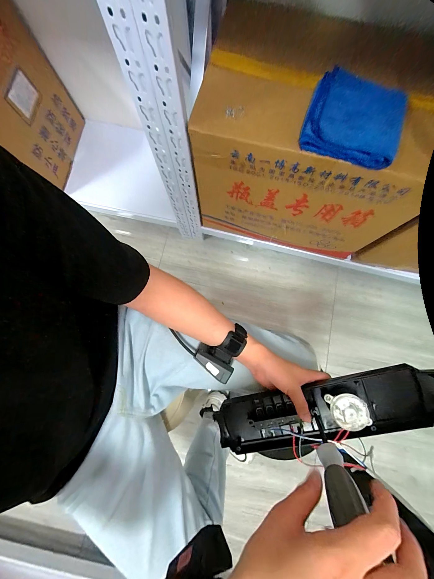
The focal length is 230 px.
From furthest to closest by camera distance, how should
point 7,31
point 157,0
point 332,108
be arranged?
point 7,31 → point 332,108 → point 157,0

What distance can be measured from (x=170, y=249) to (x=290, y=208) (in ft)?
2.057

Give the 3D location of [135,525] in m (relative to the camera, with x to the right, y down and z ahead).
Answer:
(-0.143, 0.415, 0.397)

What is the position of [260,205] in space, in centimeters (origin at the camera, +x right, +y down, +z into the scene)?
(13.3, -25.3, 68.1)

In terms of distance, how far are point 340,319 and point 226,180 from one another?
2.767 feet

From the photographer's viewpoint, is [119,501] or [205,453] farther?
[205,453]

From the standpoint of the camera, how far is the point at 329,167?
1.573ft

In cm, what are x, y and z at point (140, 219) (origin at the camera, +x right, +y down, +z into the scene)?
(-33.7, -30.9, 99.1)

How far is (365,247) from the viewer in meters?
0.797

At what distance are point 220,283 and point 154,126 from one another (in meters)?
0.654

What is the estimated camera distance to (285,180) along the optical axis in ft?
1.818

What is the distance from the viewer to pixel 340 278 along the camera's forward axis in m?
1.056

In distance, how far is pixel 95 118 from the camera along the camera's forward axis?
3.597ft

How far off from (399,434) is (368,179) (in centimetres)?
118.2

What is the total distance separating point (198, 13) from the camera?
52.2cm

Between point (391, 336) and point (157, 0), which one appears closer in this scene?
point (157, 0)

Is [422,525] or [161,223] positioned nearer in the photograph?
[422,525]

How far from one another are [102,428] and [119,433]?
0.102 ft

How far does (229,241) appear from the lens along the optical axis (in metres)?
1.044

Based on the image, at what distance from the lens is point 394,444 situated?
1028mm

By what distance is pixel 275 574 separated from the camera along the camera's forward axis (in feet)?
0.511

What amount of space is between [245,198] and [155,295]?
1.567 ft

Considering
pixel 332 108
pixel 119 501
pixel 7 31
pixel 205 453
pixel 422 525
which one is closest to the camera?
pixel 422 525
